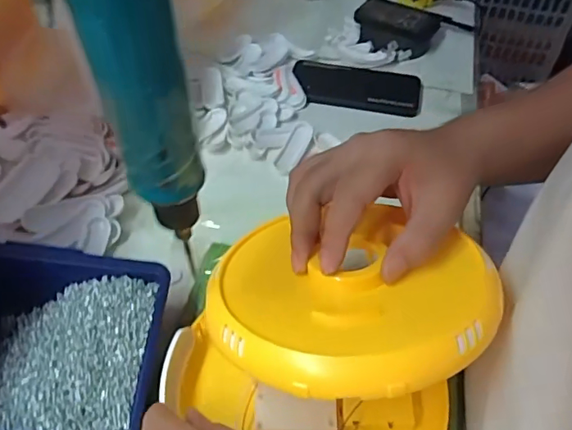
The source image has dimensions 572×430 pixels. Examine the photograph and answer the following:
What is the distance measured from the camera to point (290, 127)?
1.876ft

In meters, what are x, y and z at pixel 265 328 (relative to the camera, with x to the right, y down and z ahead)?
(-0.011, 0.062, 0.268)

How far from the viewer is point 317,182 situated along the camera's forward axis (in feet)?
1.024

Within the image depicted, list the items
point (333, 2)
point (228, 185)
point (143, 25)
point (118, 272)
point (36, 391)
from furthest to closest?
1. point (333, 2)
2. point (228, 185)
3. point (118, 272)
4. point (36, 391)
5. point (143, 25)

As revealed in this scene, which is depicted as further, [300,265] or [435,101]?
[435,101]

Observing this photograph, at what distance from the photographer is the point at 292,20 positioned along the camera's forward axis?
0.745m

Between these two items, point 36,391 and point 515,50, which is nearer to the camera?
point 36,391

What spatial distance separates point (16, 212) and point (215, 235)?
169 millimetres

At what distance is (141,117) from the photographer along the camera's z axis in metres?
0.195

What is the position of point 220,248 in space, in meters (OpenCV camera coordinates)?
(-0.058, 0.031, 0.451)

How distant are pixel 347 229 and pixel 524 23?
1613 mm

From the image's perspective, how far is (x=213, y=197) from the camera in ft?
1.669

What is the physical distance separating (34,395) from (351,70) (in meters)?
0.504

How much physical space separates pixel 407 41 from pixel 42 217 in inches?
19.02

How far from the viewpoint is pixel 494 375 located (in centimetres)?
29.5

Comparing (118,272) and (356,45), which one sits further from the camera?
(356,45)

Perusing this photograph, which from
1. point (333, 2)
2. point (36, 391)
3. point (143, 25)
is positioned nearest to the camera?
point (143, 25)

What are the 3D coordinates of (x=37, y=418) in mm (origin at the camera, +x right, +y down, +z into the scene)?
(-158, 130, 315)

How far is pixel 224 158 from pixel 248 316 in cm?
28.6

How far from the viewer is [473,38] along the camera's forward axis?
2.328 ft

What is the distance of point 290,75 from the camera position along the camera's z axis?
635mm

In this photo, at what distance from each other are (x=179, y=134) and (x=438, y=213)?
0.170 metres

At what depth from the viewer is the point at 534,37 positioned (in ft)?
5.293
